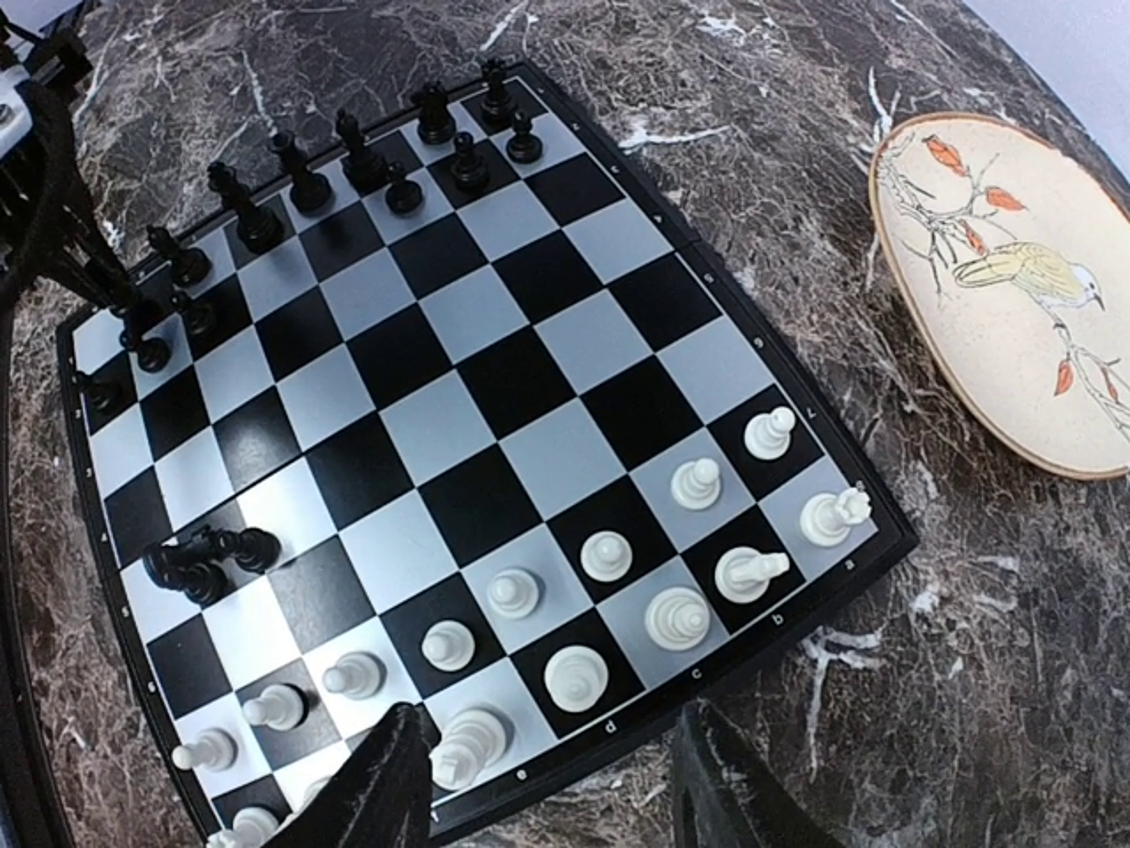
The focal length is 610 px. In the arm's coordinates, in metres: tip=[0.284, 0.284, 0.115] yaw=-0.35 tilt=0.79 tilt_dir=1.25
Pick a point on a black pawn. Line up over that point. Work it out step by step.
Black pawn: at (523, 149)
Going straight down, the gripper lands at: (560, 690)
Error right in the picture ≈ -0.014 m
Error up in the picture ≈ 0.210 m
Picture right, in the arm's axes = (cos(yaw), sin(yaw)) = (cos(-0.35), sin(-0.35)) = (0.939, -0.343)
Picture up, in the arm's axes = (-sin(yaw), cos(yaw)) = (0.343, 0.939)
Move = error right × picture right + error up × picture up = -0.014 × (0.939, -0.343) + 0.210 × (0.343, 0.939) = (0.059, 0.202) m
New position = tip + move = (0.284, 0.284) + (0.059, 0.202) = (0.343, 0.486) m
Distance to move = √(0.059² + 0.202²) = 0.210 m
Lined up before moving (within 0.02 m)? 0.210 ≥ 0.02, so no
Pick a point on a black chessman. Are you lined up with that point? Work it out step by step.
Black chessman: at (260, 230)
Going straight down, the gripper lands at: (560, 690)
Error right in the picture ≈ -0.128 m
Error up in the picture ≈ 0.176 m
Picture right, in the arm's axes = (cos(yaw), sin(yaw)) = (cos(-0.35), sin(-0.35)) = (0.939, -0.343)
Picture up, in the arm's axes = (-sin(yaw), cos(yaw)) = (0.343, 0.939)
Move = error right × picture right + error up × picture up = -0.128 × (0.939, -0.343) + 0.176 × (0.343, 0.939) = (-0.060, 0.209) m
New position = tip + move = (0.284, 0.284) + (-0.060, 0.209) = (0.224, 0.493) m
Distance to move = √((-0.060)² + 0.209²) = 0.217 m
Lined up (within 0.02 m)? 0.217 ≥ 0.02, so no
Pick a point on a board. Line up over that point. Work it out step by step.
Board: at (445, 393)
Going straight down, the gripper lands at: (560, 690)
Error right in the picture ≈ -0.040 m
Error up in the picture ≈ 0.099 m
Picture right, in the arm's axes = (cos(yaw), sin(yaw)) = (cos(-0.35), sin(-0.35)) = (0.939, -0.343)
Picture up, in the arm's axes = (-sin(yaw), cos(yaw)) = (0.343, 0.939)
Move = error right × picture right + error up × picture up = -0.040 × (0.939, -0.343) + 0.099 × (0.343, 0.939) = (-0.004, 0.107) m
New position = tip + move = (0.284, 0.284) + (-0.004, 0.107) = (0.280, 0.391) m
Distance to move = √((-0.004)² + 0.107²) = 0.107 m
Lined up before moving (within 0.02 m)? 0.107 ≥ 0.02, so no
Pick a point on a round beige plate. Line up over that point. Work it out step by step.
Round beige plate: at (1007, 242)
Going straight down, the gripper lands at: (560, 690)
Error right in the picture ≈ 0.221 m
Error up in the picture ≈ 0.178 m
Picture right, in the arm's axes = (cos(yaw), sin(yaw)) = (cos(-0.35), sin(-0.35)) = (0.939, -0.343)
Picture up, in the arm's axes = (-sin(yaw), cos(yaw)) = (0.343, 0.939)
Move = error right × picture right + error up × picture up = 0.221 × (0.939, -0.343) + 0.178 × (0.343, 0.939) = (0.269, 0.091) m
New position = tip + move = (0.284, 0.284) + (0.269, 0.091) = (0.553, 0.375) m
Distance to move = √(0.269² + 0.091²) = 0.284 m
Lined up before moving (within 0.02 m)? 0.284 ≥ 0.02, so no
